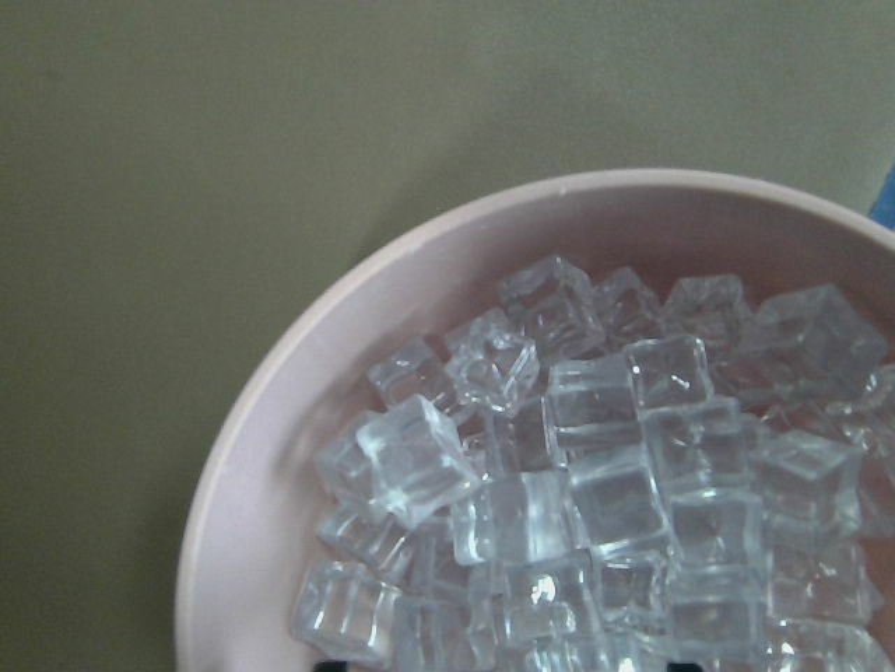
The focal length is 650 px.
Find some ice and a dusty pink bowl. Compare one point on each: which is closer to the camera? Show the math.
Ice: pixel (343, 615), depth ≈ 18.9 cm
Dusty pink bowl: pixel (673, 224), depth ≈ 15.5 cm
Depths: 15.5 < 18.9
Answer: dusty pink bowl
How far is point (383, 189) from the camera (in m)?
0.232
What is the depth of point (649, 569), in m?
0.172
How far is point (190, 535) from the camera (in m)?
0.138
